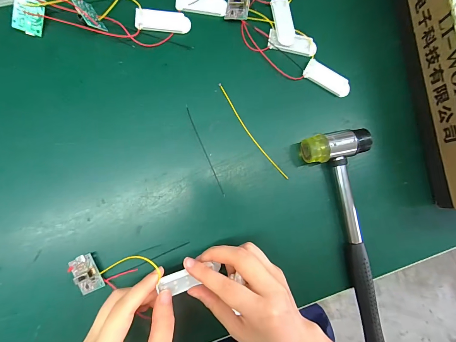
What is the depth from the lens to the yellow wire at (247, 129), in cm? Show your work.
Edge pixels: (218, 84), (286, 179)
True size across the view ≈ 13.0 cm
Apparent size = √((286 − 218)² + (179 − 84)²) = 117 px
Focal length ≈ 260 px
Depth = focal length × true size ÷ apparent size = 260 × 13.0 ÷ 117 = 28.9 cm
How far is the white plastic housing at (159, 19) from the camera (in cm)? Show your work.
Edge pixels: (134, 18), (191, 24)
True size across the view ≈ 6.2 cm
Apparent size = √((191 − 134)² + (24 − 18)²) = 57 px
Depth = focal length × true size ÷ apparent size = 260 × 6.2 ÷ 57 = 28.3 cm
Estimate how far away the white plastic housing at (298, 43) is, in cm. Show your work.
Edge pixels: (268, 37), (316, 48)
True size across the view ≈ 5.6 cm
Apparent size = √((316 − 268)² + (48 − 37)²) = 49 px
Depth = focal length × true size ÷ apparent size = 260 × 5.6 ÷ 49 = 29.7 cm
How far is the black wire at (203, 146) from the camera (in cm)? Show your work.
Edge pixels: (185, 106), (224, 196)
True size across the view ≈ 10.6 cm
Apparent size = √((224 − 185)² + (196 − 106)²) = 98 px
Depth = focal length × true size ÷ apparent size = 260 × 10.6 ÷ 98 = 28.1 cm
